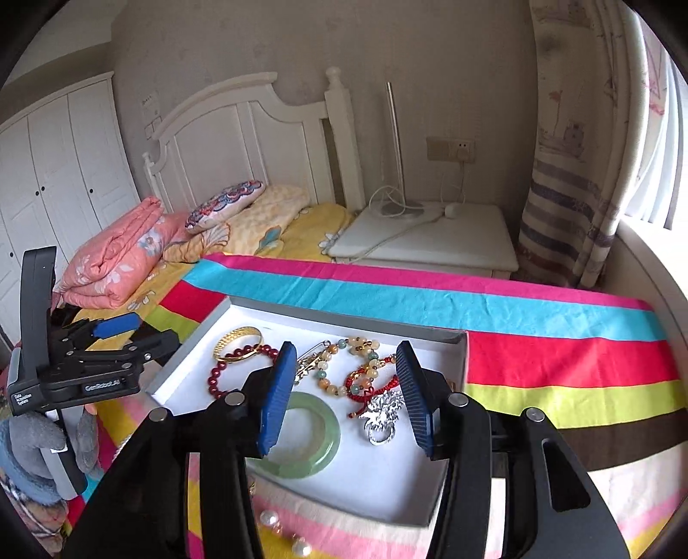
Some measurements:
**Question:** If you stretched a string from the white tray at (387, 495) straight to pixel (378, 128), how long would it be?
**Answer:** 40 in

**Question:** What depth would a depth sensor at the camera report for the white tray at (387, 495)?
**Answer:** 6 in

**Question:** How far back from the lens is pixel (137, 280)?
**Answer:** 34 in

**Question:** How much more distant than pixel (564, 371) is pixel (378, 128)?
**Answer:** 26 in

